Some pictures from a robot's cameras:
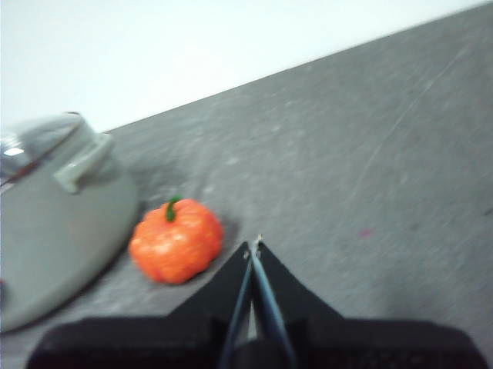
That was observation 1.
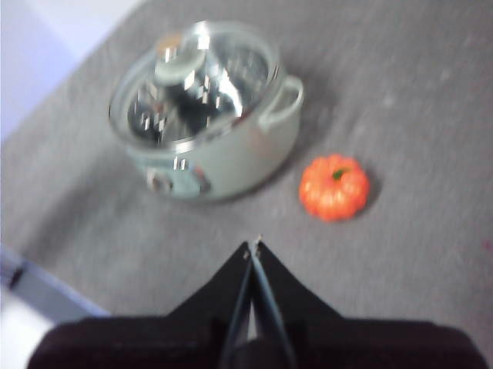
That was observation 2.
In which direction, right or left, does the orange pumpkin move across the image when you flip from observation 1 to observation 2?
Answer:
Right
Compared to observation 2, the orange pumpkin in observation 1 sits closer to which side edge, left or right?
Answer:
Left
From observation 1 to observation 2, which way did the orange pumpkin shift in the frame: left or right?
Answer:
Right
